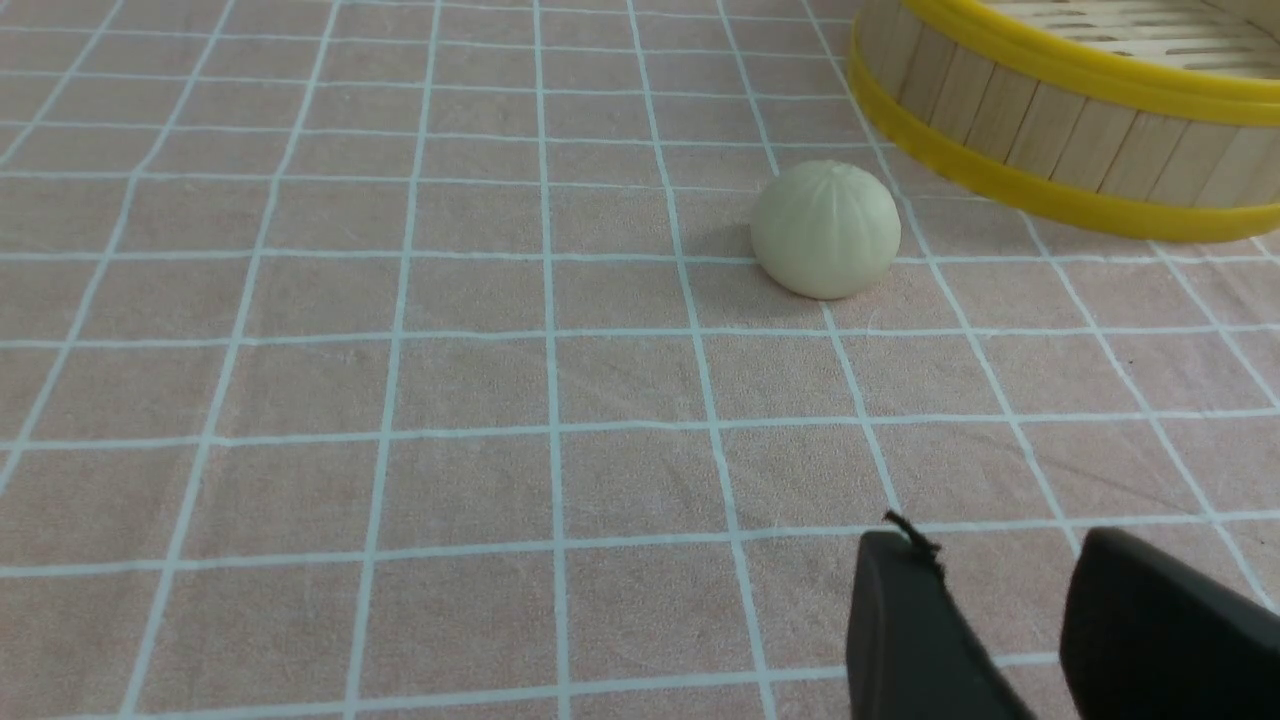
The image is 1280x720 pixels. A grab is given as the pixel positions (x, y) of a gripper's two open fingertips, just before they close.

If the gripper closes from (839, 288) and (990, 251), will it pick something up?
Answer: No

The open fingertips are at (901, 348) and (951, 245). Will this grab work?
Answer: No

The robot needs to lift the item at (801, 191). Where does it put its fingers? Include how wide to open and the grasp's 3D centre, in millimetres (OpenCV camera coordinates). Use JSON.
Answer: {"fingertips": [[718, 225], [921, 278]], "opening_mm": 74, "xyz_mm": [61, -43, 321]}

